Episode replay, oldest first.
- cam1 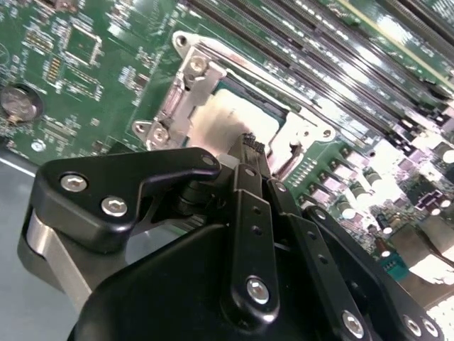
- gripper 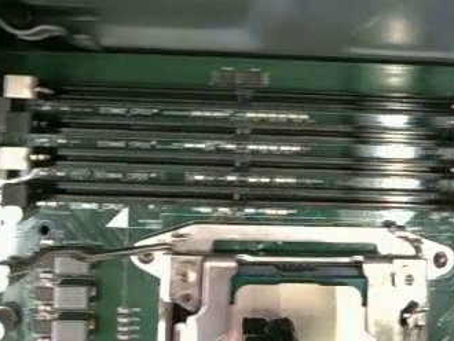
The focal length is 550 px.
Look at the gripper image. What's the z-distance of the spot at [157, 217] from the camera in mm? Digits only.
173
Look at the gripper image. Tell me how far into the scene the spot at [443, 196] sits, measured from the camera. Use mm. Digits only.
175
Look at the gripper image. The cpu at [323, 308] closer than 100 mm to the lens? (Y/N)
N
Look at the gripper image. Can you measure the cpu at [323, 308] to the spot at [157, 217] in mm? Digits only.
58
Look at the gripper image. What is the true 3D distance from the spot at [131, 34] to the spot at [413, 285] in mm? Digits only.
117
